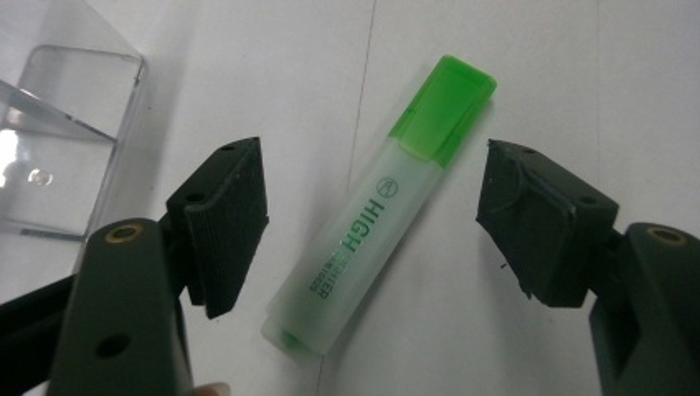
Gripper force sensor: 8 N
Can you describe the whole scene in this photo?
A highlighter with a green cap and a translucent whitish body lies diagonally on a pale surface, between two dark gripper fingers. Part of a clear plastic container is visible at the left.

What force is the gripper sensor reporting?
The gripper force sensor is reporting 8 N.

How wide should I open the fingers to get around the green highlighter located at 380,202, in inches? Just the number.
1.0

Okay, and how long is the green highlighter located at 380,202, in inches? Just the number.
4.7

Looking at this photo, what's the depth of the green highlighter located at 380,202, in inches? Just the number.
4.9

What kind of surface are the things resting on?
A plain whitish surface with faint lines

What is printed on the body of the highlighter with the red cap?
The cap is green, not red; the printing includes "HIGH".

